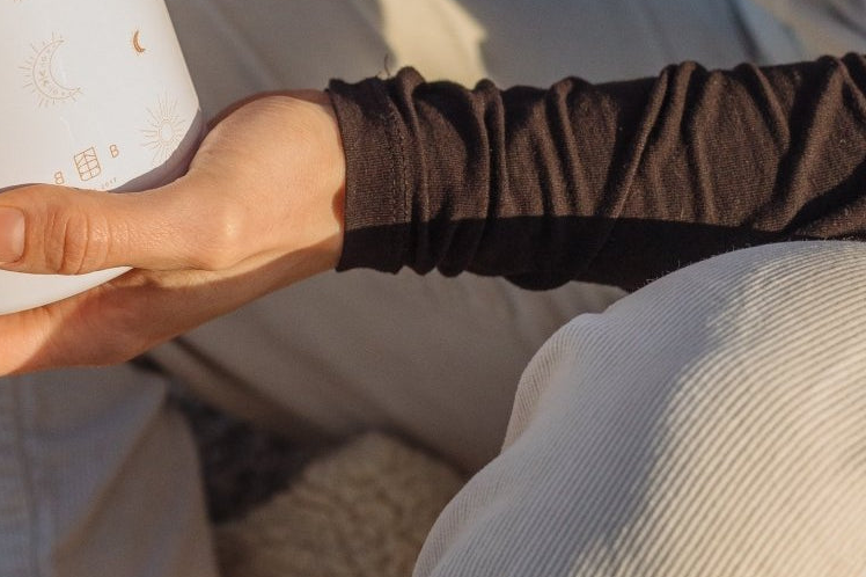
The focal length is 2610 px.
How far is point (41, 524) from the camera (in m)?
0.816
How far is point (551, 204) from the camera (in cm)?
69.8
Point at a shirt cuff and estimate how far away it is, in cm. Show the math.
Pixel: (372, 176)
Endpoints: (366, 78), (380, 270)
Span in pixels = sqrt((380 - 366)^2 + (270 - 78)^2) = 193 px
Real span: about 5.2 cm
Distance from the camera = focal length * real span / span in pixels = 2610 * 5.2 / 193 = 70.3 cm
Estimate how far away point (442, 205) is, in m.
0.702
